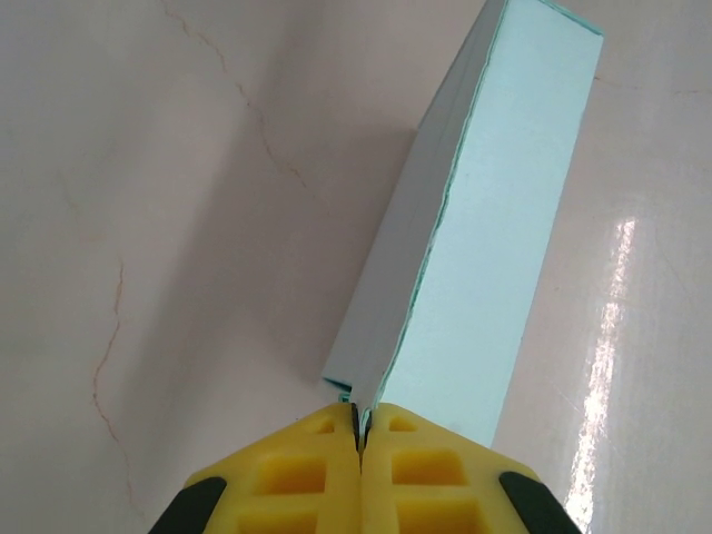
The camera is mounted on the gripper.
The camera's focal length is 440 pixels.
> For this image, is the camera closer to point (401,378) or not, when compared with point (145,461)?
yes
> distance from point (145,461) to point (295,285)?
4.5 in
> what is distance of point (203,335) to the camera
9.0 in
> Quick one: depth of point (295,285)?
9.2 in
